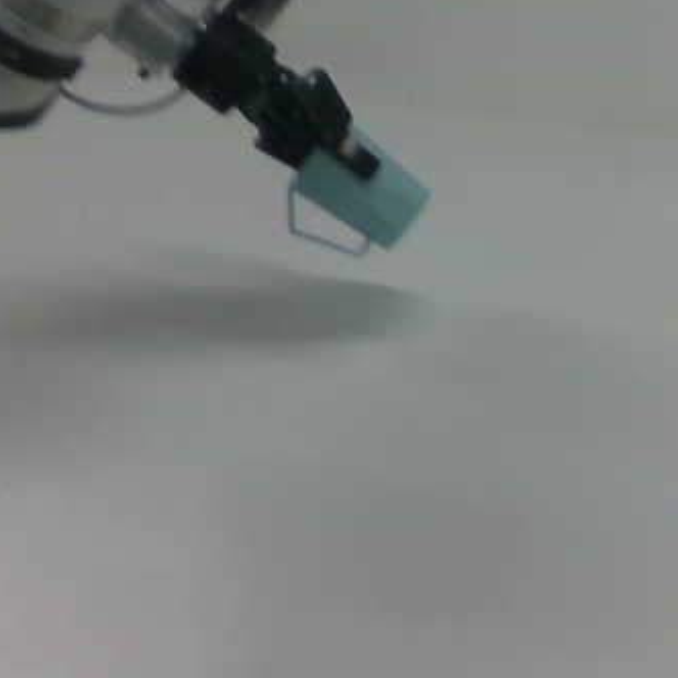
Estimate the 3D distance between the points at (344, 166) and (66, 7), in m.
0.268
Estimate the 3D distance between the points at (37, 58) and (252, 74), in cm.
17.2
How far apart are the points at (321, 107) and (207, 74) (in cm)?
9.5
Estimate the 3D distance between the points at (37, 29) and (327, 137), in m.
0.248
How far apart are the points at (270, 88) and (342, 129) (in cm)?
6.9
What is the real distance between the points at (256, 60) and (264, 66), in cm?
0.8
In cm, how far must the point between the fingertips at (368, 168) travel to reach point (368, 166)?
1.0
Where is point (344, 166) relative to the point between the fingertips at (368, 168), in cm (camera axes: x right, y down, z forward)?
-2.0, -0.2, -0.5
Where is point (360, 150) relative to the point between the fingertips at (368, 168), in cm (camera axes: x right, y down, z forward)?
-0.6, -1.5, -1.6
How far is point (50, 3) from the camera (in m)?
0.880
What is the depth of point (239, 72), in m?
0.990
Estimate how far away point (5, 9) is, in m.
0.881
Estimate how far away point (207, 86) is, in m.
0.996
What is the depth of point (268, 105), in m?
1.006
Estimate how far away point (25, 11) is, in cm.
88.1
